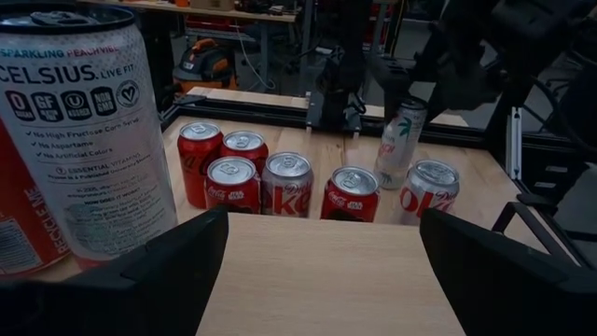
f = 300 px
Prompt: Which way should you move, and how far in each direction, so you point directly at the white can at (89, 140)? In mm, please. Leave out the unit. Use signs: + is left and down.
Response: 94, -26

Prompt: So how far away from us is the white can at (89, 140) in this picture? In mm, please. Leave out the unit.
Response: 119

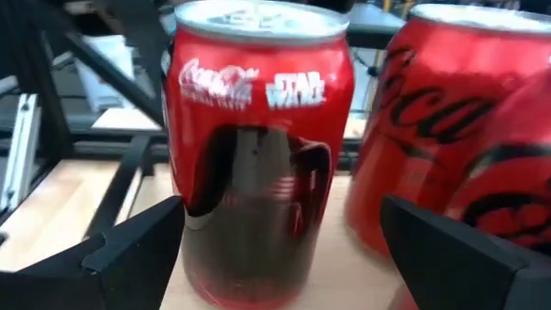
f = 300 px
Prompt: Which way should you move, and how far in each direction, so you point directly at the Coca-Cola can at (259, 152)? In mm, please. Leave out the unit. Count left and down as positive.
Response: 10, -29

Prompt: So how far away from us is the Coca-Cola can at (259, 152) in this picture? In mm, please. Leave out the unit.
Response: 77

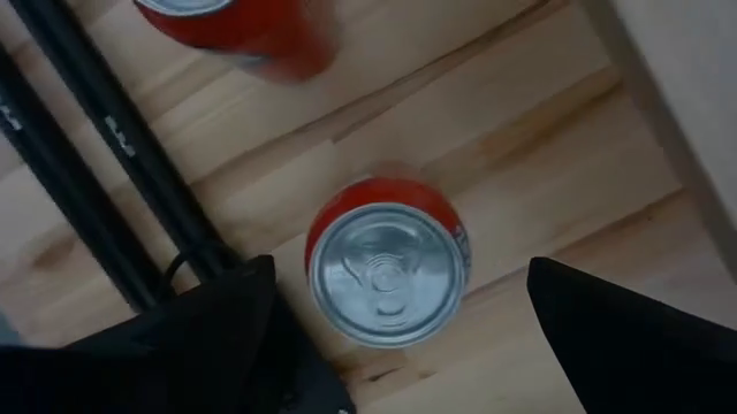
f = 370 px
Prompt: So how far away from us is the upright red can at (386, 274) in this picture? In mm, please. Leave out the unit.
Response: 137

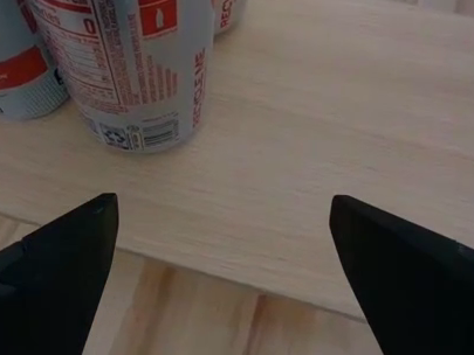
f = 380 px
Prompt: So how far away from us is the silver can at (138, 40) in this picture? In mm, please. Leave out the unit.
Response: 113

